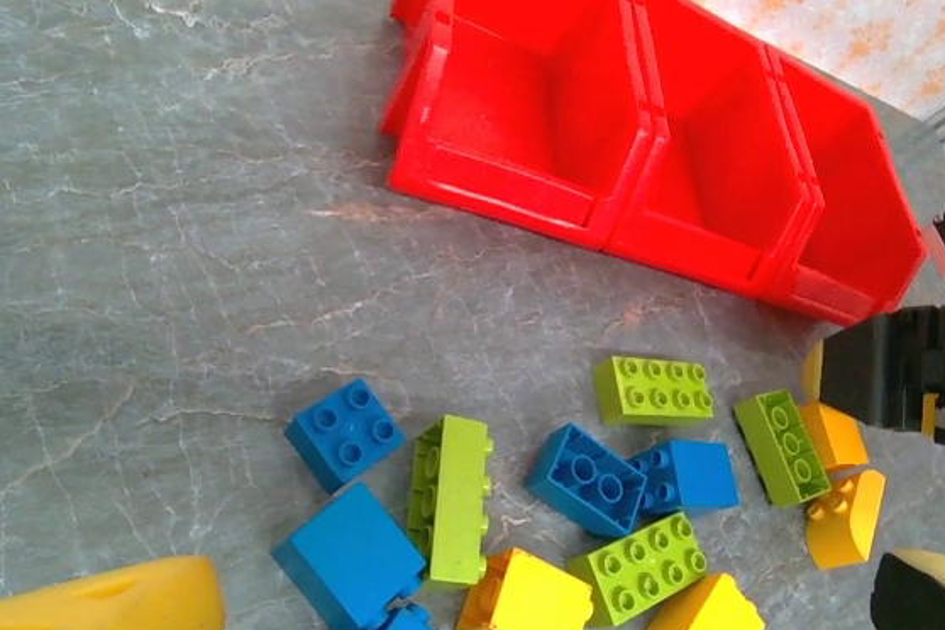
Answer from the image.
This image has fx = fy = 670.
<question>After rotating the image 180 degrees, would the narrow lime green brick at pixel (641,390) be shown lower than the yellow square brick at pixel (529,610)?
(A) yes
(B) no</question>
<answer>(A) yes</answer>
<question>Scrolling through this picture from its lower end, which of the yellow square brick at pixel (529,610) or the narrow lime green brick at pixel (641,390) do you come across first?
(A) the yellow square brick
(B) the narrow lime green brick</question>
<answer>(A) the yellow square brick</answer>
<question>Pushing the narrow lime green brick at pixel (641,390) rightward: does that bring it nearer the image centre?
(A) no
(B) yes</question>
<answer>(A) no</answer>
